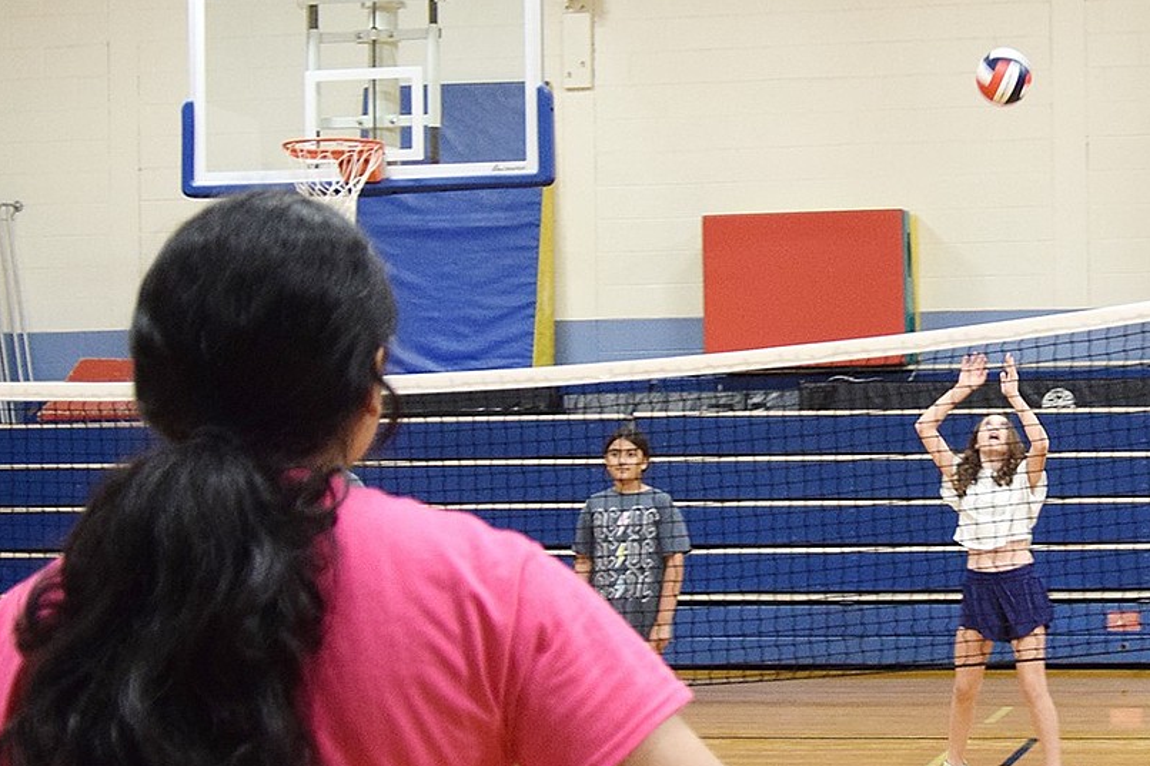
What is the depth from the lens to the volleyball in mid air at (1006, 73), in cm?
1021.9
